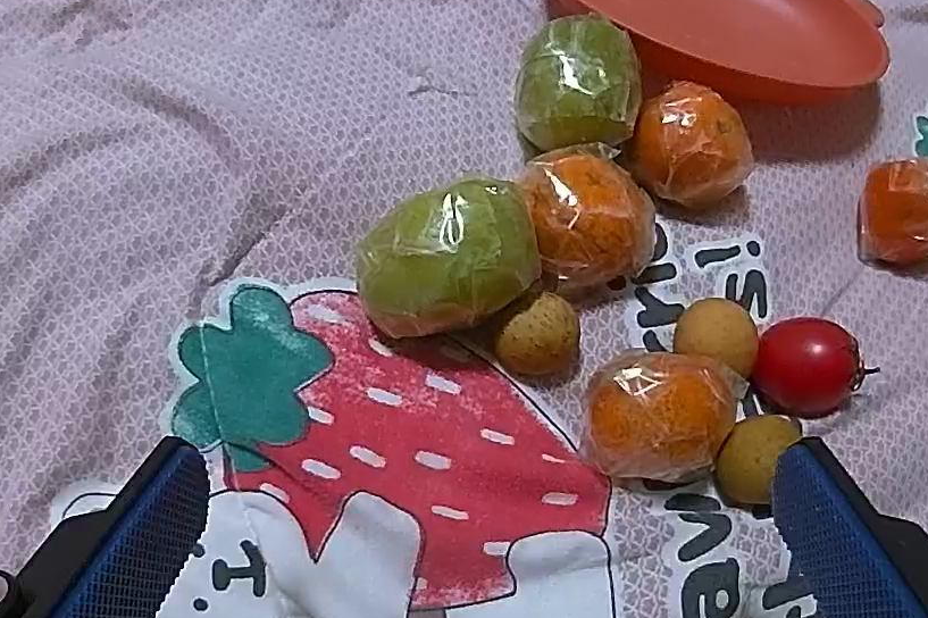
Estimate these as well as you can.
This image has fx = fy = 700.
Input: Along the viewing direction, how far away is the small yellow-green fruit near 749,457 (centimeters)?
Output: 17.0 centimeters.
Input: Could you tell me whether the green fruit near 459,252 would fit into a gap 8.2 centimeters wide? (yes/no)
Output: Yes.
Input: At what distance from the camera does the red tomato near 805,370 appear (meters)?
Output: 0.186 meters.
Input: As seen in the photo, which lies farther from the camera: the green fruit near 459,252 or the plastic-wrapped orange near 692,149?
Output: I think the plastic-wrapped orange.
